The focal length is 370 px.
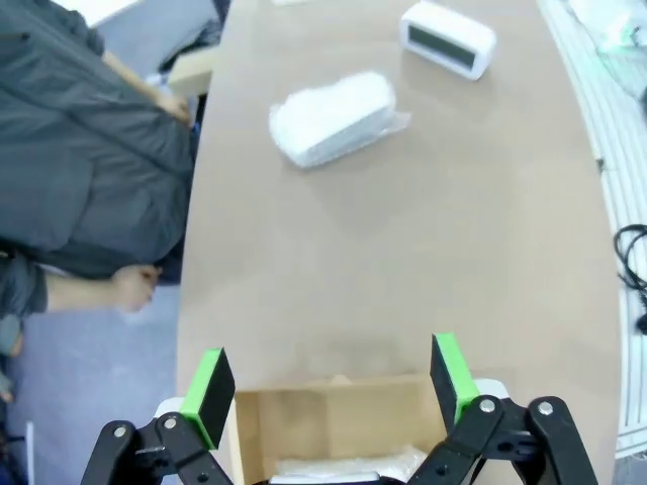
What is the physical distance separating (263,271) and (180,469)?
400 mm

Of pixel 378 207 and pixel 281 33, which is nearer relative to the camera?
pixel 378 207

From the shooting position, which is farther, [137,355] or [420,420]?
[137,355]

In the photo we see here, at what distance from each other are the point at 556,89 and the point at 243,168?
49.3 centimetres

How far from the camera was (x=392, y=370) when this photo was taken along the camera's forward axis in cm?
41.3

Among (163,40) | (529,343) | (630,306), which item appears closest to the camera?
(529,343)

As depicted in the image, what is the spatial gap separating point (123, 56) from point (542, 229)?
2.701 meters

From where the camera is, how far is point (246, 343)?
45.6 cm

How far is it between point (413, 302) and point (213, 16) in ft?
7.487

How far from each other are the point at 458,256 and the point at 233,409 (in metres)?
0.311

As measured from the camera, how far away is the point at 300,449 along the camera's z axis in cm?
40.7

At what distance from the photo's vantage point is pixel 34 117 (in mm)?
374

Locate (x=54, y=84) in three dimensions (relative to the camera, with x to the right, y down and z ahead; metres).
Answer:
(-0.409, -0.247, 0.403)

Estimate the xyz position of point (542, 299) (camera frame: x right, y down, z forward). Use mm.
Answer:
(264, 62, 394)

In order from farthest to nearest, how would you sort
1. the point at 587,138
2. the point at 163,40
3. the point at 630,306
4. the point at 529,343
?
1. the point at 163,40
2. the point at 630,306
3. the point at 587,138
4. the point at 529,343

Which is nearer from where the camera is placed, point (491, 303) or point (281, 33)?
point (491, 303)

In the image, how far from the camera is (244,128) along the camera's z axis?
0.532 meters

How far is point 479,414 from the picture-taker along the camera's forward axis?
0.290 feet

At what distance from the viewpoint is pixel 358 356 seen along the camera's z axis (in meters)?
0.425

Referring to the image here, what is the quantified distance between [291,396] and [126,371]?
1484mm

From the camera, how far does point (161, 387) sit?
1.468 m

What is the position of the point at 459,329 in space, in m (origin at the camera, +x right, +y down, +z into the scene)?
(0.157, 0.096, 0.408)

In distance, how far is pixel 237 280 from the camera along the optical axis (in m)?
0.478
